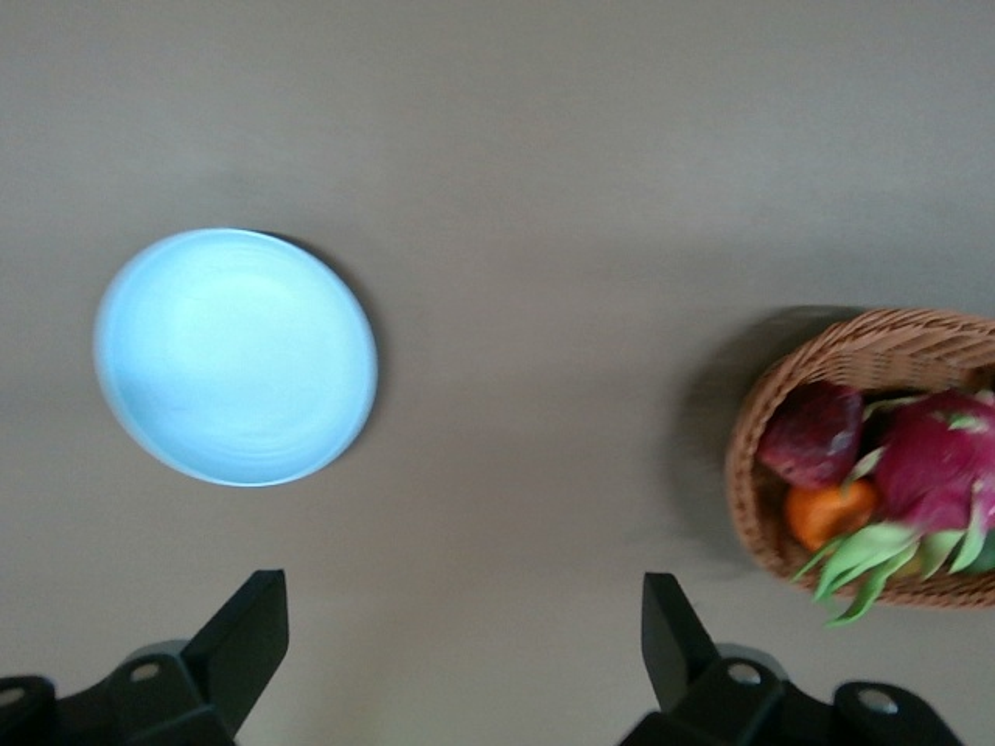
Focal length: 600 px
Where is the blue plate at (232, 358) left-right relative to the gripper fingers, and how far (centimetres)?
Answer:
19.9 cm to the left
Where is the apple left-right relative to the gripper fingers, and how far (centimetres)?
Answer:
23.8 cm to the right
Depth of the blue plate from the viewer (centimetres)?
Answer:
46.5 cm
